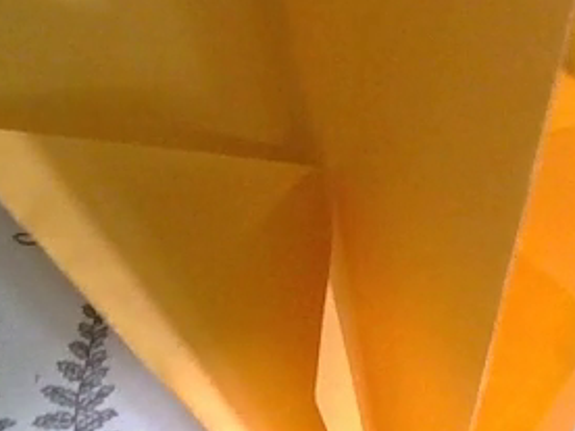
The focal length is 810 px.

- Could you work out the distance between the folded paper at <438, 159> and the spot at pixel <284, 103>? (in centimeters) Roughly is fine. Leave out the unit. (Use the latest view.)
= 3
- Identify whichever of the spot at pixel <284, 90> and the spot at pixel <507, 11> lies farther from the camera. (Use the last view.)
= spot at pixel <284, 90>
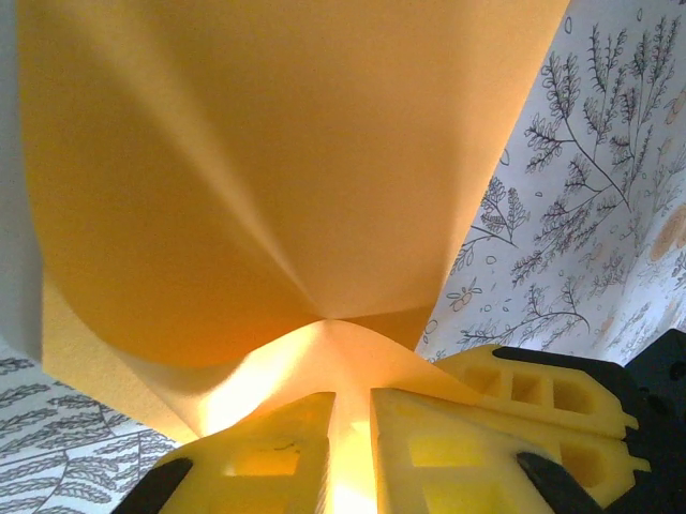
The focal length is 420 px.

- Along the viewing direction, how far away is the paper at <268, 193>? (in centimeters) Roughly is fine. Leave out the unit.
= 8
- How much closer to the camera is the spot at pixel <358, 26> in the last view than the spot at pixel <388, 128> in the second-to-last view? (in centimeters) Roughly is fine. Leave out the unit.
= 2
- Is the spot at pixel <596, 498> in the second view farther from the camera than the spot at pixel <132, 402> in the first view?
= No.
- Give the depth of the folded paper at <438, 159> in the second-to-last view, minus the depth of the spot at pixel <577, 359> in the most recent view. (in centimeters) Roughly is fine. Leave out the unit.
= -3
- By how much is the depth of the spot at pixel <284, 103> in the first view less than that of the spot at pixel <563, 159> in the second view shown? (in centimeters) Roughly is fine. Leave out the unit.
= 3
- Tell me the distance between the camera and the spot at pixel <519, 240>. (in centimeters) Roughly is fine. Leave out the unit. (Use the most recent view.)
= 15
